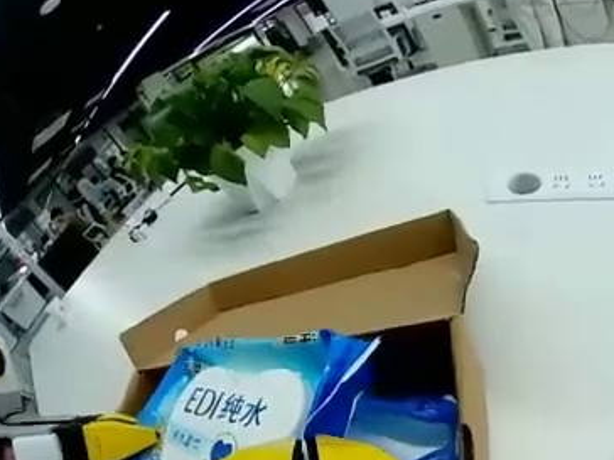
the spot at (334, 194) depth (from camera) - 0.56 m
measured depth of the potted plant seen at (236, 120) - 0.54 m
lens-to-spot at (508, 58) distance - 0.67 m
